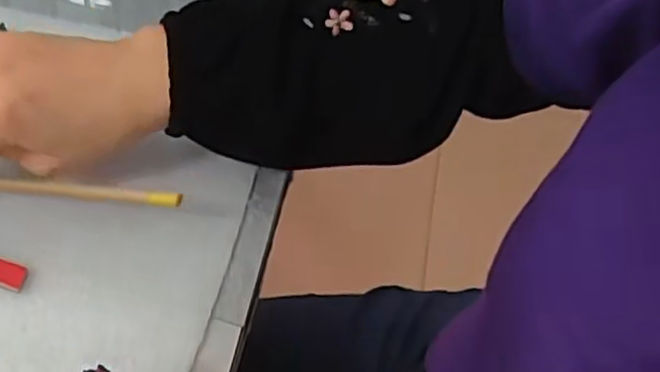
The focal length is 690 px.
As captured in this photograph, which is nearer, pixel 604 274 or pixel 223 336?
pixel 604 274

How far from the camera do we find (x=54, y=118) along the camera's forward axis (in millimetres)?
295

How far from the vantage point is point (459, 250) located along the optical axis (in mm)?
689

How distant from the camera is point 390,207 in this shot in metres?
0.666

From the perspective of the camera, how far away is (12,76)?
0.287m

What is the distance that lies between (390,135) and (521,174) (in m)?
0.286

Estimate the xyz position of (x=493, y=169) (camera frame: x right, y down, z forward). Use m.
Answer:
(0.139, -0.016, 0.632)

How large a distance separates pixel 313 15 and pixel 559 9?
0.111m

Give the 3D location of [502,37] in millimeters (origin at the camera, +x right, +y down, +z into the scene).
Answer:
(83, -73, 350)

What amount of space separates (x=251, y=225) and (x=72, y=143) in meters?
0.112

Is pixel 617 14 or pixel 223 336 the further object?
pixel 223 336

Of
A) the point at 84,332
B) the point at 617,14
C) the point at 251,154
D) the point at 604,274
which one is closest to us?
the point at 604,274

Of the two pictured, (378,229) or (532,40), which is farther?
(378,229)

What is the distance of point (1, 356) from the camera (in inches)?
12.28

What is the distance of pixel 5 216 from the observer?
343 millimetres

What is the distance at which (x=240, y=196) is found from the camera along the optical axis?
1.245ft

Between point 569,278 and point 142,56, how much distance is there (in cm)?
20.4

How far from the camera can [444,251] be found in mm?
690

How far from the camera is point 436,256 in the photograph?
693 millimetres

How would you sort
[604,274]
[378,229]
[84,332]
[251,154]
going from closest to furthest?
[604,274] → [84,332] → [251,154] → [378,229]

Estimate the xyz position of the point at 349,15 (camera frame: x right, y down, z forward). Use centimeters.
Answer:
(0.9, -8.6, 34.9)

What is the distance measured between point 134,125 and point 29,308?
104 mm

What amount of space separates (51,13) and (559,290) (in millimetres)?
328
